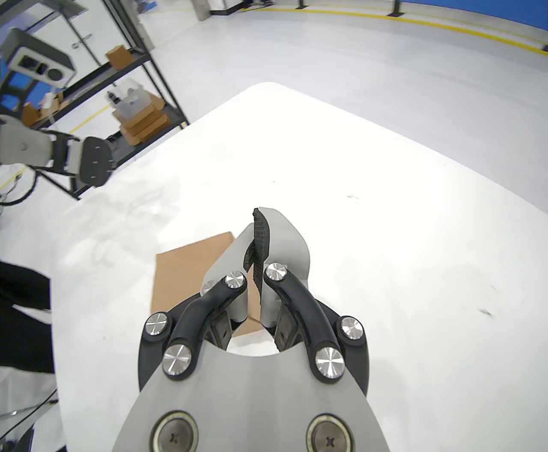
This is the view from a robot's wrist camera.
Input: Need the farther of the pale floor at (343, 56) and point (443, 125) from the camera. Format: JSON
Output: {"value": "pale floor at (343, 56)"}
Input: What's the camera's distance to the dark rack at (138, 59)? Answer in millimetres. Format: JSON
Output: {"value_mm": 909}
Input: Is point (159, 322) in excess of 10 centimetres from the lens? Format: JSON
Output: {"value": false}
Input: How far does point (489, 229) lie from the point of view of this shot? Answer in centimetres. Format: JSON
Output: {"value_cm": 21.3}
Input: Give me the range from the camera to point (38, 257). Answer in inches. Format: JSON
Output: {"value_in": 53.5}
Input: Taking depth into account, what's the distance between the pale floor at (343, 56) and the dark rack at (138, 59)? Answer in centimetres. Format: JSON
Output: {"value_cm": 157.3}
